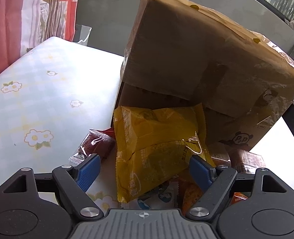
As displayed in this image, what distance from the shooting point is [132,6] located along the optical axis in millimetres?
1243

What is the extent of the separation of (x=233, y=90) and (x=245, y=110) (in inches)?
2.01

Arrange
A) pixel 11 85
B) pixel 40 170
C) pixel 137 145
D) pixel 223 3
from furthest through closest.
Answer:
pixel 223 3 → pixel 11 85 → pixel 40 170 → pixel 137 145

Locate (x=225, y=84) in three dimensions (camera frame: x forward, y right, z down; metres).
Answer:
(0.237, 0.109, -0.047)

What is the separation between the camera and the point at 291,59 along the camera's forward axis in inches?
10.51

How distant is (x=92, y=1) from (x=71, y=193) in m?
1.510

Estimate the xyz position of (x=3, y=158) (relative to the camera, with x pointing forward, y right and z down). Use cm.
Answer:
(19.6, -19.8, 5.5)

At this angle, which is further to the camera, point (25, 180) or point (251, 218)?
point (25, 180)

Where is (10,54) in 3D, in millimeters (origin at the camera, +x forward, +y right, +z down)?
(368, -357, -169)

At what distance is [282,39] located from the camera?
140.2 centimetres

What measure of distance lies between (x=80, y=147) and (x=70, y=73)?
204mm

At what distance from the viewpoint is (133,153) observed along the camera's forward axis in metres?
0.190

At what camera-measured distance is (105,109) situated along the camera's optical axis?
33.3cm

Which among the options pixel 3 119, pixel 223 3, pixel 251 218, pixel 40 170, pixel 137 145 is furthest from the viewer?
pixel 223 3

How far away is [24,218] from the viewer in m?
0.050

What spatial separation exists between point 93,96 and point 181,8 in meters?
0.240

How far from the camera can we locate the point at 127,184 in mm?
182

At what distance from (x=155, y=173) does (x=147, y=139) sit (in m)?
0.035

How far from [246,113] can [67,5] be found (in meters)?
0.687

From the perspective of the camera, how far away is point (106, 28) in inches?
53.43

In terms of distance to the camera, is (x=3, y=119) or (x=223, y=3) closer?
(x=3, y=119)

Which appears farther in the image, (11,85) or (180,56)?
(11,85)

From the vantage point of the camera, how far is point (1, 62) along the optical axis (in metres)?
0.342
